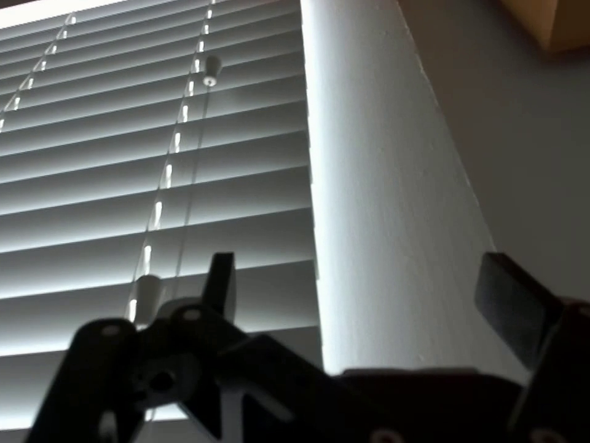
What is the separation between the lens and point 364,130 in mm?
398

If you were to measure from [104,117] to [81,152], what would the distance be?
4.9 cm

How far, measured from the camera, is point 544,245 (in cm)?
34.5

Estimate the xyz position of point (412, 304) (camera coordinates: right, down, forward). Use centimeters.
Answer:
(7.4, 5.2, 29.0)

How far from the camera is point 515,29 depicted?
534 millimetres

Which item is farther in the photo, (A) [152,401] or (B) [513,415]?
(A) [152,401]

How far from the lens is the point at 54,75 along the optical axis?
21.08 inches

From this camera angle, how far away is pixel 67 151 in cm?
42.5

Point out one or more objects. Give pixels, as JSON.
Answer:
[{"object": "cord tassel", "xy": [149, 295]}]

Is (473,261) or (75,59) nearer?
(473,261)

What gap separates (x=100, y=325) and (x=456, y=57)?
1.670 ft

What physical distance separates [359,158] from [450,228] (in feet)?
0.312

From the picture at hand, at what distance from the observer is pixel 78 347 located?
0.098 m

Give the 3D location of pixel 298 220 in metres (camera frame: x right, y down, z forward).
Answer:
(0.003, -0.001, 0.334)

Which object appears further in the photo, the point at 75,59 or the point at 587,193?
the point at 75,59

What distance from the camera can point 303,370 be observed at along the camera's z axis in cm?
8.8

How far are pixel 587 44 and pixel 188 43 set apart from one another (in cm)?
42.6

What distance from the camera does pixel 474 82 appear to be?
1.576ft
